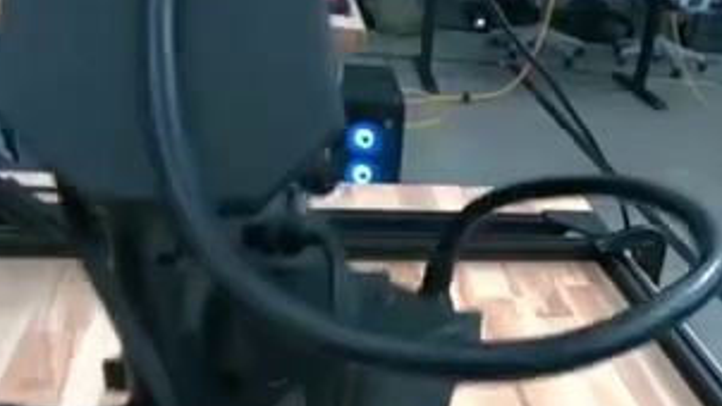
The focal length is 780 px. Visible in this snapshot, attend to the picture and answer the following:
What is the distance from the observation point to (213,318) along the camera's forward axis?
209 millimetres

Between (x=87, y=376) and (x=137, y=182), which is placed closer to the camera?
(x=137, y=182)

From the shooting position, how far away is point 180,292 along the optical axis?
0.21 m

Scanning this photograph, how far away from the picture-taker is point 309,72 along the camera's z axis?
16.1 cm

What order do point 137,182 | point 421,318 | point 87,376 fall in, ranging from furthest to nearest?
point 87,376
point 421,318
point 137,182

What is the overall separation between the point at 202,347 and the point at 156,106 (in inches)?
3.08

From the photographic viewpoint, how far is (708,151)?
3.88 metres

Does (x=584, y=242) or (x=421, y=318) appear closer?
(x=421, y=318)

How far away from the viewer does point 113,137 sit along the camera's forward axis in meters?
0.16

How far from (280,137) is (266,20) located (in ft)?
0.07

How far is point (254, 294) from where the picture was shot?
0.14 meters

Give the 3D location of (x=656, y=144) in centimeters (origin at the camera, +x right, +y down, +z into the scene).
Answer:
(153.9, -31.3, 394.6)

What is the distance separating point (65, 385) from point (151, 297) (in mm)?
381

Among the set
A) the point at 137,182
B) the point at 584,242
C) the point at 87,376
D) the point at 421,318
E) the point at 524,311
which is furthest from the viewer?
the point at 584,242

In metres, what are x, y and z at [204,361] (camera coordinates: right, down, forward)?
(-0.040, 0.042, 0.209)

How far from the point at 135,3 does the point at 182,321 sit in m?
0.08

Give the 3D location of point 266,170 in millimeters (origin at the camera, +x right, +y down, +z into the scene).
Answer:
(-18, -6, 159)

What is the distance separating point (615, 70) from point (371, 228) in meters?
4.69

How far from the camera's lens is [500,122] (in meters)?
3.92

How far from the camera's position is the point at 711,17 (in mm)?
5059

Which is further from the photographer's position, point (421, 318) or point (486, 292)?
point (486, 292)

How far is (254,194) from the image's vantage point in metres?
0.16

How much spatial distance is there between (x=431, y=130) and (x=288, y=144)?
11.785ft
